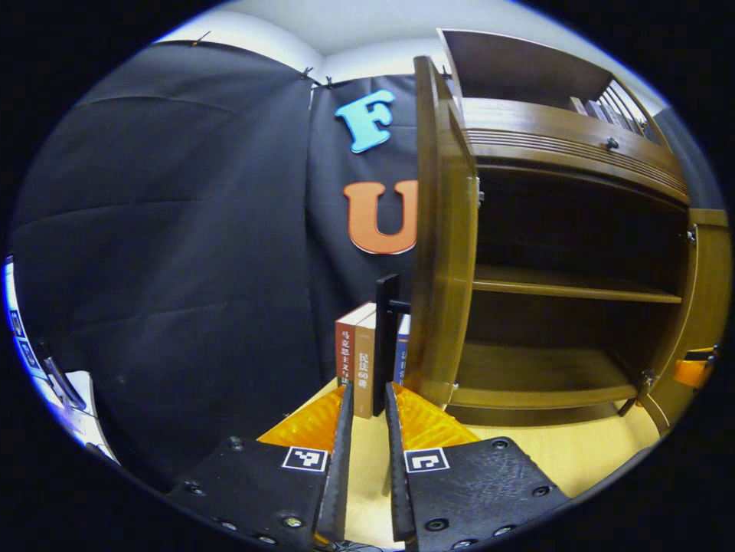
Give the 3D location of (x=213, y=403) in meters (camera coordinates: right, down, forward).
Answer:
(-0.499, 0.455, 0.565)

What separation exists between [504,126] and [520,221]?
13.34 inches

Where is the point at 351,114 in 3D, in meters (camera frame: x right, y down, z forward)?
(-0.075, -0.731, 0.780)

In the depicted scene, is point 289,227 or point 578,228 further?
point 289,227

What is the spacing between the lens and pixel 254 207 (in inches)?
25.42

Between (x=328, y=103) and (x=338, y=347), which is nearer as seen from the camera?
(x=338, y=347)

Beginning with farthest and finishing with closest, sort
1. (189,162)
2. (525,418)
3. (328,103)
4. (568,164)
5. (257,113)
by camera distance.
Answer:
(328,103) → (257,113) → (189,162) → (525,418) → (568,164)

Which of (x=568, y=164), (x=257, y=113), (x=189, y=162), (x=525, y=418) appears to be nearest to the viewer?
(x=568, y=164)

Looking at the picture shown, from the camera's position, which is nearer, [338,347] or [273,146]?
[338,347]

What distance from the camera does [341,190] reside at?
834 millimetres

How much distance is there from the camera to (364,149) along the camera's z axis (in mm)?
798

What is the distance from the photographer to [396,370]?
1.383 feet

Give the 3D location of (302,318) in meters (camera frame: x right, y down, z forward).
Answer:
(-0.241, 0.176, 0.862)

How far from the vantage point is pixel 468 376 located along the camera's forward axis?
508 millimetres

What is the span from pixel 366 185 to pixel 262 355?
0.745 metres

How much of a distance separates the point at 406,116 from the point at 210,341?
107.8cm

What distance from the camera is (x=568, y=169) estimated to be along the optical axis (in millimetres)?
243

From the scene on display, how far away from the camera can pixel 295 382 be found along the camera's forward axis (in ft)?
2.808

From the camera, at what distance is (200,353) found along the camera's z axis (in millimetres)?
549

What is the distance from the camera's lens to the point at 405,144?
0.745 meters

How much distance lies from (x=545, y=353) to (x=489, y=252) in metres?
0.391

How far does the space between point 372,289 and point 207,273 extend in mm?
551

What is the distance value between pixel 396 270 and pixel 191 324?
67.6 centimetres
